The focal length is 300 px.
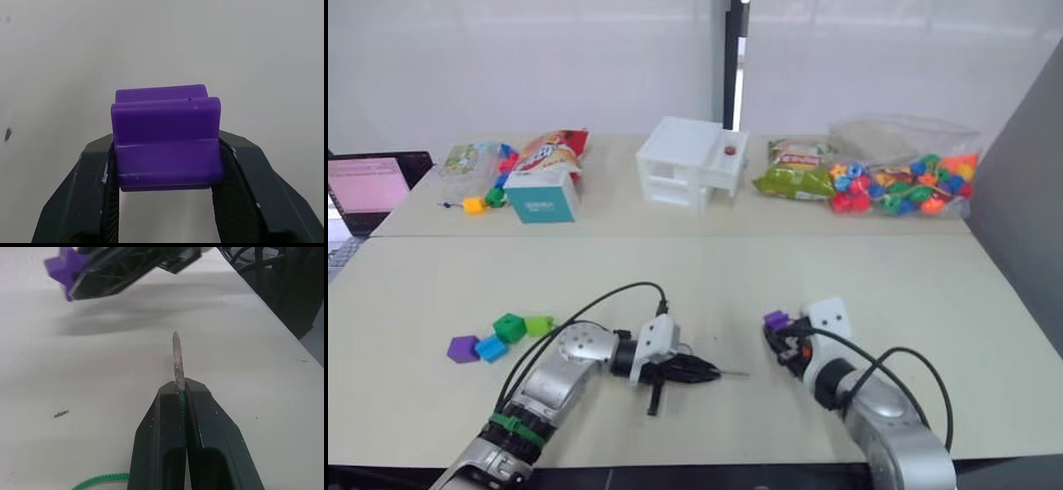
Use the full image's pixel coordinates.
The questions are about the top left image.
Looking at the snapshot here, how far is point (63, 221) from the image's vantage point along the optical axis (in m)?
0.060

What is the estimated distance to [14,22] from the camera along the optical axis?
210mm

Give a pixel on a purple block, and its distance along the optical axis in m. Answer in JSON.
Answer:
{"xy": [166, 137], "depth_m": 0.084}

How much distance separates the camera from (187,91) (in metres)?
0.092

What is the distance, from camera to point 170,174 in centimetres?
8.1

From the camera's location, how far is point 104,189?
0.216 ft

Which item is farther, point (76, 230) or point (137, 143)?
point (137, 143)

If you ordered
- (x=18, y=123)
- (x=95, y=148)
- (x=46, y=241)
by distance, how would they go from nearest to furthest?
1. (x=46, y=241)
2. (x=95, y=148)
3. (x=18, y=123)

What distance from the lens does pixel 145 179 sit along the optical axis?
80 millimetres

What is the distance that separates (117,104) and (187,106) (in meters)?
0.019

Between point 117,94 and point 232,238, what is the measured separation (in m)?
0.051

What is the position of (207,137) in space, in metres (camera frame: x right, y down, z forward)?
(0.012, 0.005, 0.085)

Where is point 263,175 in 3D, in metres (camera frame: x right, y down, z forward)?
(0.023, 0.012, 0.069)

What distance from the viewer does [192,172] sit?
0.265ft

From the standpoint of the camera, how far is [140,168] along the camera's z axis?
0.082 metres

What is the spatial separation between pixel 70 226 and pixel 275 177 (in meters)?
0.046

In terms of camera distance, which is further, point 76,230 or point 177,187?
point 177,187
